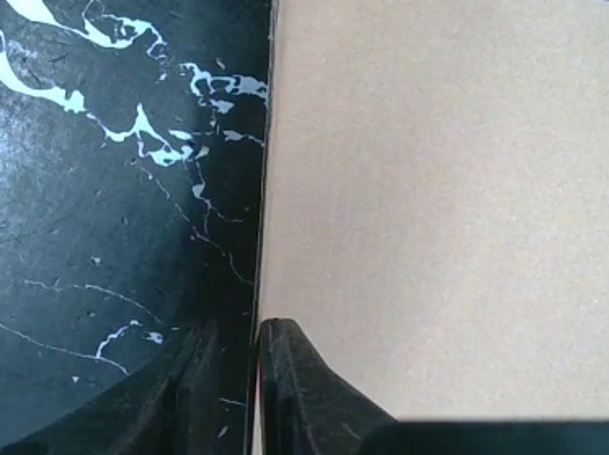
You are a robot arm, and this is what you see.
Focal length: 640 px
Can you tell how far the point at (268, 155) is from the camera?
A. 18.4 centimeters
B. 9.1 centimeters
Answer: A.
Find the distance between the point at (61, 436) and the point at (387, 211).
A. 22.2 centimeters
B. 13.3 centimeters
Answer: B.
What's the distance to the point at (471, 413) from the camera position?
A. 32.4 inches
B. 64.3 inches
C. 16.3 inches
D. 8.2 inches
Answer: D.
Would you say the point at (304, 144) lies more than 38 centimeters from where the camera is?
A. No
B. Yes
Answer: A.
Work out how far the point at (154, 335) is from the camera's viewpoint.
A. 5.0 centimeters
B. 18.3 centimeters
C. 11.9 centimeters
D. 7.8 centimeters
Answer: B.
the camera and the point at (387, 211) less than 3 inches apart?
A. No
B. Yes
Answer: A.
